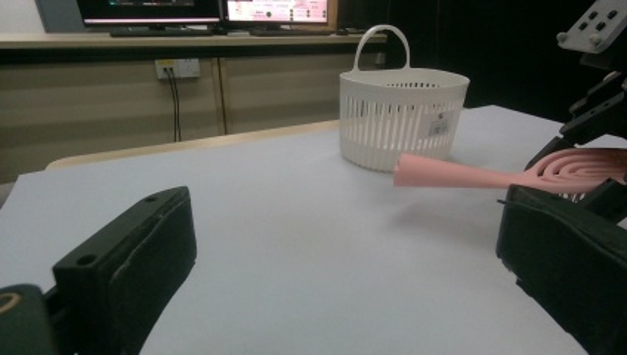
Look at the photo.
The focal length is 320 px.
Estimate the camera's range to the brush located at (457, 175). Tell me briefly. Answer: Depth: 10.1 inches.
Tell me the distance from the viewpoint to the basket located at (402, 117). Tell me briefly. Answer: 13.4 inches or so.
Depth comparison between pixel (496, 95) and pixel (311, 154): which is farther? Tell me briefly. Answer: Pixel (496, 95), by depth.
Pixel (83, 39) and pixel (552, 292): which of them is farther from the lens? Tell me briefly. Answer: Pixel (83, 39), by depth.
What's the distance between the basket located at (402, 117) and the brush located at (457, 175)? Tell me briefly. Answer: About 4.2 inches, straight-line.
Distance of pixel (531, 170) from camera < 20 inches? True or false? Answer: True.
What is the depth value of pixel (119, 86)? Tell me briefly. Answer: Its depth is about 49.0 inches.
